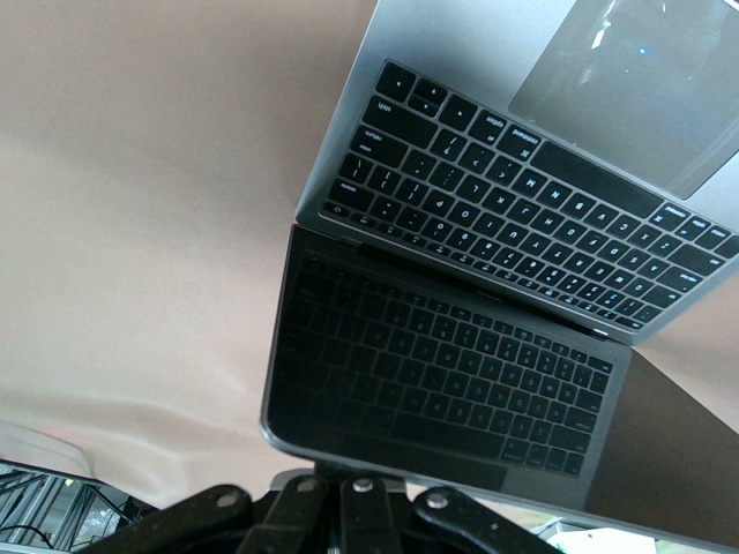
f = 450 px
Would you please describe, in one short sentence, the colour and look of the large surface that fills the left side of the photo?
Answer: It is a pale, pinkish-beige surface that looks mostly plain and smooth.
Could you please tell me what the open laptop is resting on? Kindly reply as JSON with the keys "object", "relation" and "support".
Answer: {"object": "open laptop", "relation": "on", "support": "pale beige surface"}
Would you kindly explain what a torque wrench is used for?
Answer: A torque wrench is used to tighten bolts or nuts to a specific torque.
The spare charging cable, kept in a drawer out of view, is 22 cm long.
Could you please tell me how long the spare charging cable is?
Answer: 22 cm
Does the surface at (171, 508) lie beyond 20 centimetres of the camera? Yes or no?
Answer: no
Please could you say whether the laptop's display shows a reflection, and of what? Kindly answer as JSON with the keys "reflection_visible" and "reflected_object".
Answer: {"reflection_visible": true, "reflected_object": "keyboard"}
